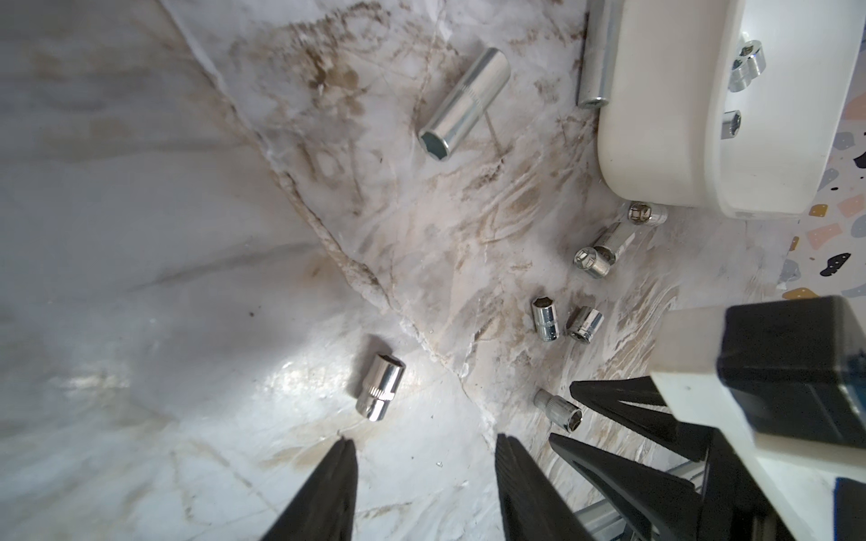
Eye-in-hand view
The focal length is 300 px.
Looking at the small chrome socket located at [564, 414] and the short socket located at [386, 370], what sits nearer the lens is the short socket.
